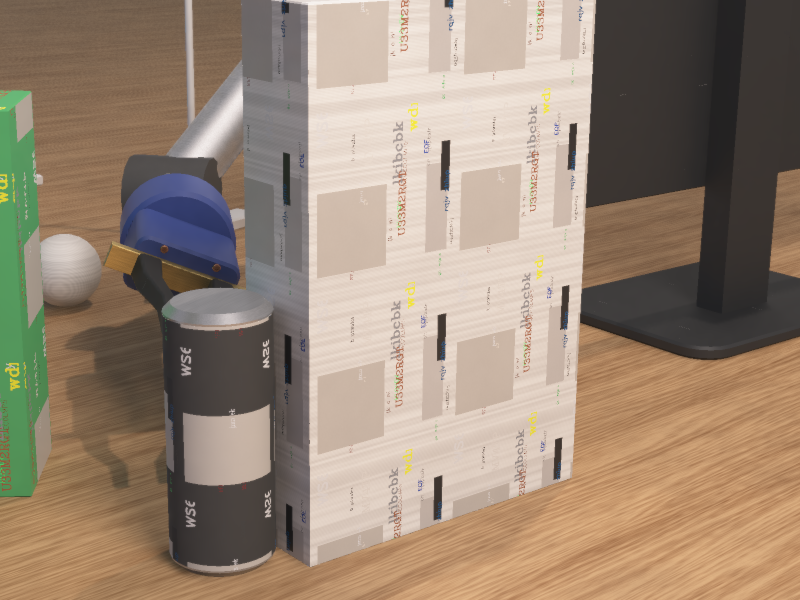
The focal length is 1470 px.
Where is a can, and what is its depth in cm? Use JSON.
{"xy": [220, 430], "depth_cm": 69.3}
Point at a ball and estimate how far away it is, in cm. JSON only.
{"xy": [69, 270], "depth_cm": 112.4}
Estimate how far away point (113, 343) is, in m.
1.067
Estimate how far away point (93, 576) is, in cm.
71.7
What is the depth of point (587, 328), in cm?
111.8
